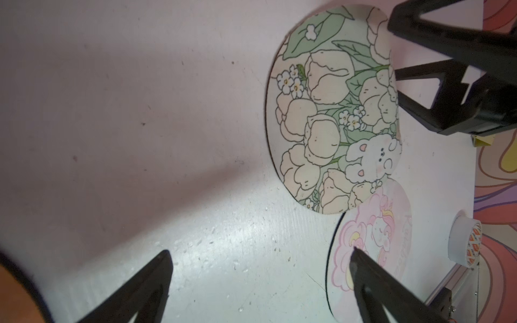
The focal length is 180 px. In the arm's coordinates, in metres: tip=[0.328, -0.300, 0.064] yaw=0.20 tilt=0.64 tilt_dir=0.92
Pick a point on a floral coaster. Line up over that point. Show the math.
Floral coaster: at (332, 100)
Going straight down, the gripper lands at: (228, 227)
Gap right in the picture ~ 0.102 m
Gap up in the picture ~ 0.097 m
Picture right, in the arm's axes = (cos(yaw), sin(yaw)) = (cos(0.20), sin(0.20)) = (0.980, 0.199)
Picture up, in the arm's axes = (-sin(yaw), cos(yaw)) = (-0.199, 0.980)
Move = gap right * picture right + gap up * picture up = 0.102 * (0.980, 0.199) + 0.097 * (-0.199, 0.980) = (0.081, 0.115) m
Goal = tip + move = (0.328, -0.300) + (0.081, 0.115) = (0.409, -0.185) m
Distance to move = sqrt(0.081**2 + 0.115**2) = 0.141 m
Lined up already (within 0.02 m)? 0.141 >= 0.02, so no
